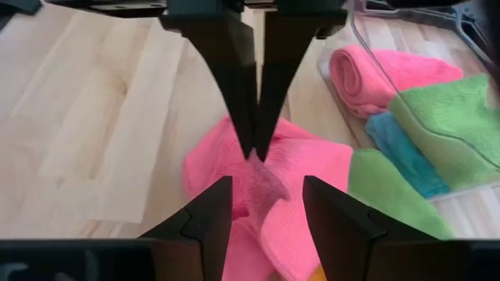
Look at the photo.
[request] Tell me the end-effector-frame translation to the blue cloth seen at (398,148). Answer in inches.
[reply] 5.7 right, 1.7 down, 5.8 forward
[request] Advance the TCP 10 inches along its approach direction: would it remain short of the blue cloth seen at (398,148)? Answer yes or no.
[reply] No
